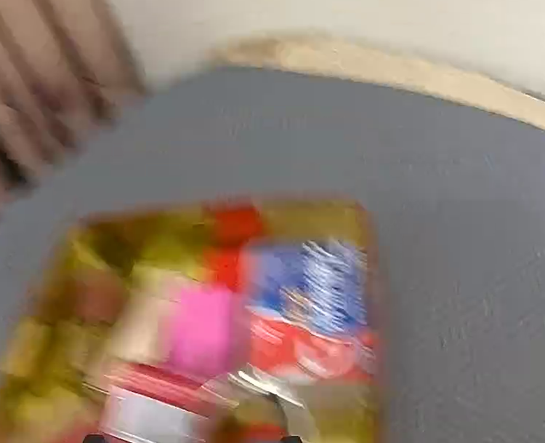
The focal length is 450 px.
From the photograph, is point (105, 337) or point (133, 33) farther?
point (133, 33)

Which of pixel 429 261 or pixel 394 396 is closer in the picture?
pixel 394 396

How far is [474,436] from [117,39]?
81.1cm

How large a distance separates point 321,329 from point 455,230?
0.140 metres

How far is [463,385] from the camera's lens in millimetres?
206

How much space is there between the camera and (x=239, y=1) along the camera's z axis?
57.0 cm

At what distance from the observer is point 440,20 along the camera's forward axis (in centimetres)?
43.6

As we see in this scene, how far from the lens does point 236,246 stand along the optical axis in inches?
10.75

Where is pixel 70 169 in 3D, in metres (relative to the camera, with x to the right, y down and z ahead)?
(-0.207, -0.062, 0.436)

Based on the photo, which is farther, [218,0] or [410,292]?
[218,0]

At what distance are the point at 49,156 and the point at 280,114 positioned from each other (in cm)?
51.3

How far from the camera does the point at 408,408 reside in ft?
0.661

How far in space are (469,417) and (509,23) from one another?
0.393 m

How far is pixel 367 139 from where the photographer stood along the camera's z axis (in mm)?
374

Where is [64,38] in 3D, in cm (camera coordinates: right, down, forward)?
(-33.9, -34.6, 68.6)

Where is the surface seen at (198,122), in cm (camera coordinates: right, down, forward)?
(-7.0, -10.2, 44.4)

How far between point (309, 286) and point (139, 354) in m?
0.095

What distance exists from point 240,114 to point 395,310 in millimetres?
267

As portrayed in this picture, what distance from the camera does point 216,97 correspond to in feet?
1.579

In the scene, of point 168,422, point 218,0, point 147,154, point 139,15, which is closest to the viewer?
point 168,422

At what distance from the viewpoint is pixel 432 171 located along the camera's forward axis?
1.087 feet

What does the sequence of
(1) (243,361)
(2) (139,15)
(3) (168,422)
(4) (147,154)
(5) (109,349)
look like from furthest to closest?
(2) (139,15) → (4) (147,154) → (5) (109,349) → (1) (243,361) → (3) (168,422)

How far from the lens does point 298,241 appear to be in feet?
0.803
